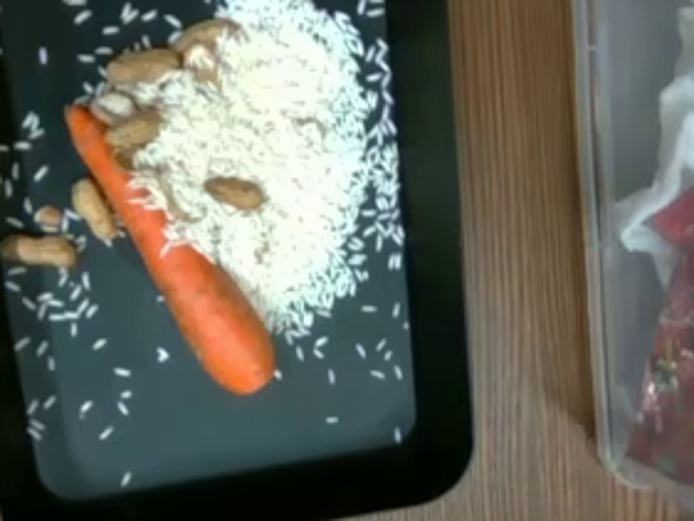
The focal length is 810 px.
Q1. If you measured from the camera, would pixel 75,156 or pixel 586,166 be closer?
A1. Pixel 75,156.

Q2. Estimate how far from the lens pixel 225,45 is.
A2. 30.7 cm, roughly.

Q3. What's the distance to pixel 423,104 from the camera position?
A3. I'd estimate 33.9 cm.

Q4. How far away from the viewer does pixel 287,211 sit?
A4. It's 32.1 cm away.

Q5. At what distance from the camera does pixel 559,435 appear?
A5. Close to 38.1 cm.

